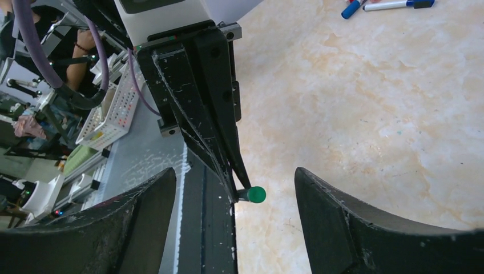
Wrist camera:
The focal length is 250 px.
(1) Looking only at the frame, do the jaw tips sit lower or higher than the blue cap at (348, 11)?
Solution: Lower.
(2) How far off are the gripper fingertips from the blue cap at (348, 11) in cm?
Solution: 42.8 centimeters.
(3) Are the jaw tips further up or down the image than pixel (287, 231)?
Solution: Up.
